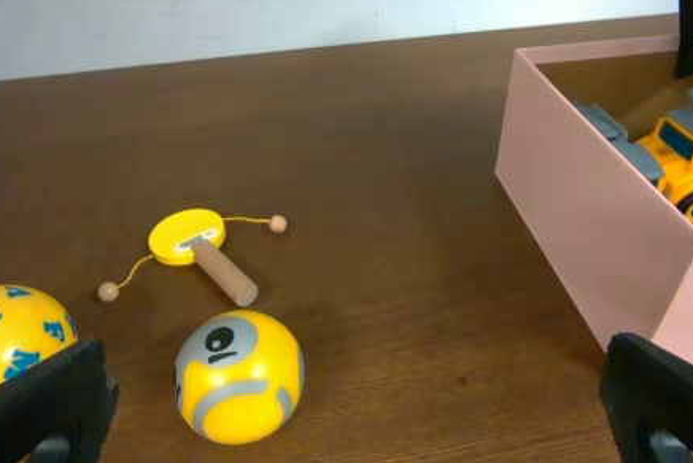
Still short of the yellow ball @ (2, 328) after the jaws advance 0.06 meters straight ahead? Yes or no? yes
Must the end effector translate rightward to align with the yellow ball @ (2, 328)? Yes or no? no
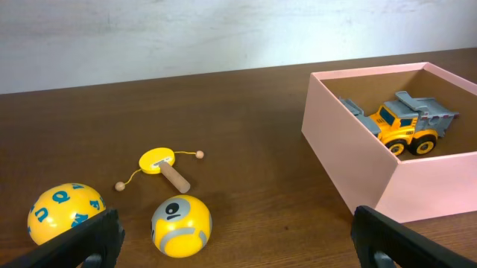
Still short of the yellow ball @ (70, 203) after the jaws advance 0.05 meters straight ahead? Yes or no? yes
Must the end effector translate rightward to align with the yellow ball @ (70, 203)? Yes or no? no
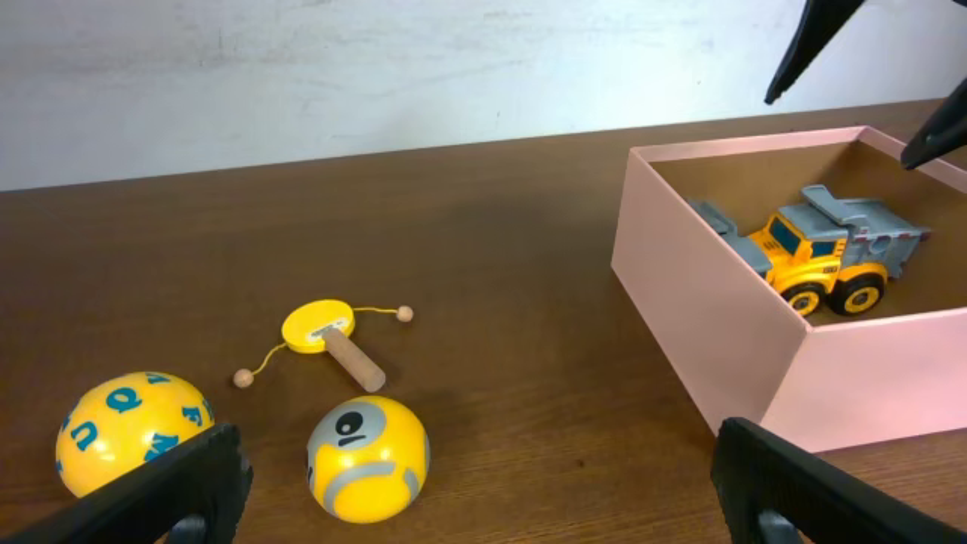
Still short of the toy vehicle @ (831, 247) after the jaws advance 0.12 meters straight ahead? Yes or no? yes
Must the end effector translate rightward to align with the yellow ball @ (142, 413)? Yes or no? no
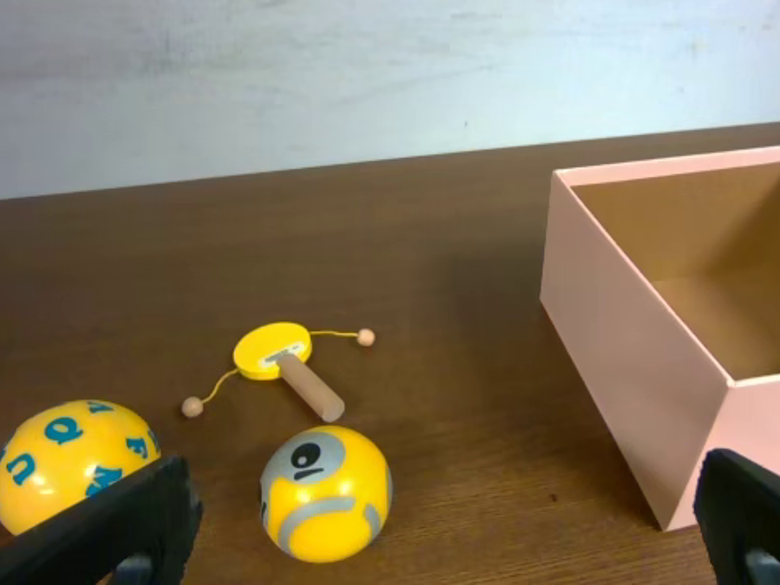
Still short of the yellow ball @ (83, 444) after the jaws advance 0.063 meters straight ahead? Yes or no? yes
Must the end effector translate rightward to align with the yellow ball @ (83, 444)? Yes or no? no
